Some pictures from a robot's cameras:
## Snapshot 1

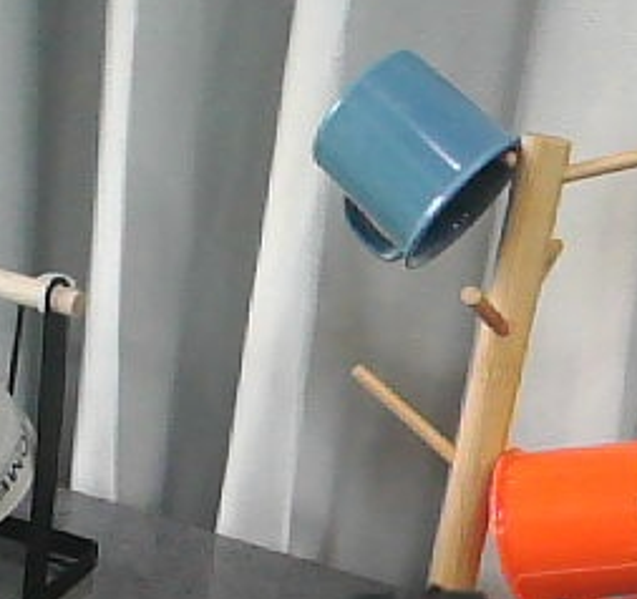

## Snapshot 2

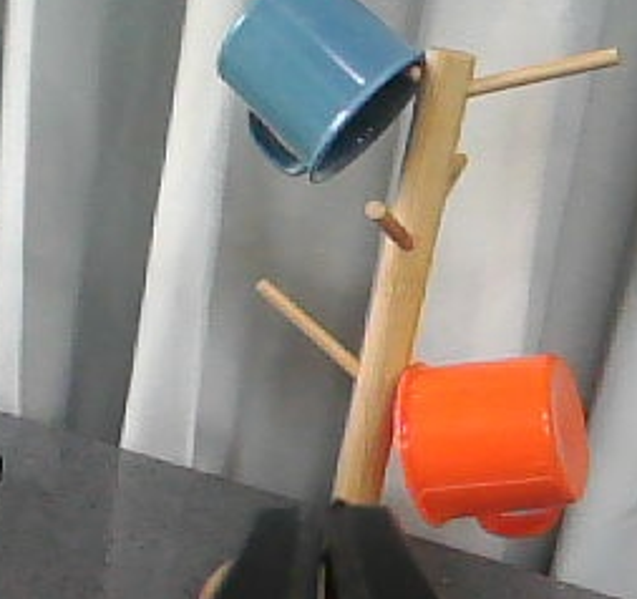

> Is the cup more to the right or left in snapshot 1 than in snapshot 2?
right
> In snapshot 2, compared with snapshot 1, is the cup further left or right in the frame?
left
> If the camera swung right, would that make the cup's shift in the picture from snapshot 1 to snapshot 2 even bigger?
yes
